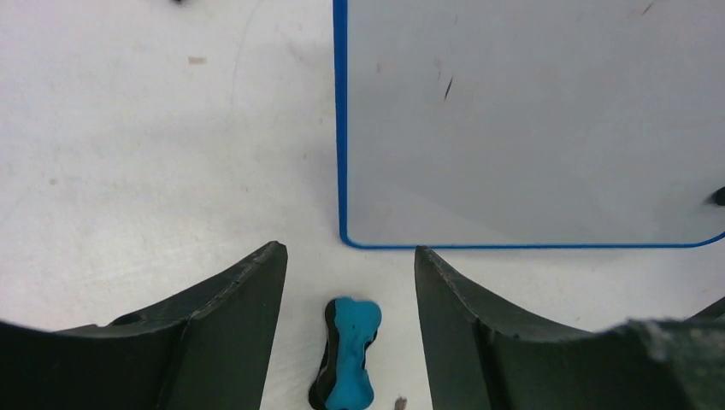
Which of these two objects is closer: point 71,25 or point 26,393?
point 26,393

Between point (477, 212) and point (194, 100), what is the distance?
21.5cm

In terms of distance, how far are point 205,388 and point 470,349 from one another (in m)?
0.056

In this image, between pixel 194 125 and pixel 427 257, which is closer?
pixel 427 257

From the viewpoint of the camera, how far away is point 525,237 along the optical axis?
0.913ft

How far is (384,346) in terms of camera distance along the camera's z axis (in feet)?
0.923

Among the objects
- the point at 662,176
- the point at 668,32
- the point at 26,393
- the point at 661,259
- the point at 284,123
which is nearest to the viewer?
the point at 26,393

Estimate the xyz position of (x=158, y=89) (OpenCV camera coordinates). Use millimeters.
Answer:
(-141, -84, 257)

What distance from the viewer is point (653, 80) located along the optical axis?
17.1cm

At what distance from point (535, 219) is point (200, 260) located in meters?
0.232

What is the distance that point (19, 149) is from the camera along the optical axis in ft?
0.720

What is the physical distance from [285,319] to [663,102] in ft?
0.830

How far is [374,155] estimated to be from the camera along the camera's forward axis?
0.203 m

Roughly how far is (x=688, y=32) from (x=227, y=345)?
0.211 m

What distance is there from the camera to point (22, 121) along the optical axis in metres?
0.223

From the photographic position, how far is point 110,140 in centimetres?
23.9

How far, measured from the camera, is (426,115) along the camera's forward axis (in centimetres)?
18.2

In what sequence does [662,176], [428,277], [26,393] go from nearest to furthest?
[26,393]
[428,277]
[662,176]

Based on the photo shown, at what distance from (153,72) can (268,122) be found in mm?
85

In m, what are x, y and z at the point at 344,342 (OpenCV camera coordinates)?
(-0.011, 0.088, 0.244)

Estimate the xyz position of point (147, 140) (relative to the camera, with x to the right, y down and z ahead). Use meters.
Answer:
(-0.144, -0.047, 0.247)

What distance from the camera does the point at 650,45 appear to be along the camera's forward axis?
0.516ft

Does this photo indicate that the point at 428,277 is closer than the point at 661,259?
Yes
